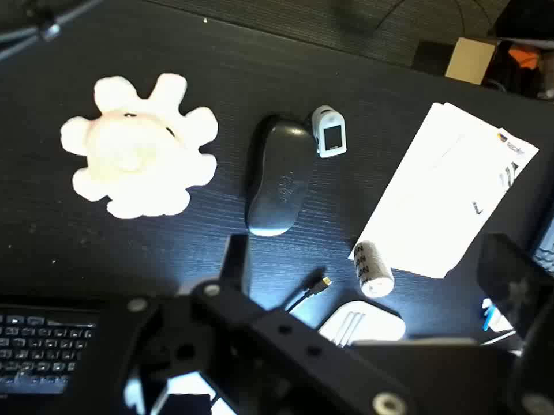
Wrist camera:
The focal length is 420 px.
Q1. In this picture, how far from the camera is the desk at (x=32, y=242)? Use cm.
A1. 54.3cm

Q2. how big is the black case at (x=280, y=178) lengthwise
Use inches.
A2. 6.6in

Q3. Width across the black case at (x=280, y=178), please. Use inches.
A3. 3.4in

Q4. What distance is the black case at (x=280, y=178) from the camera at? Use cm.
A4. 54.9cm

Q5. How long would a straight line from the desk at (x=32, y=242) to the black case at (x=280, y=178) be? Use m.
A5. 0.328m

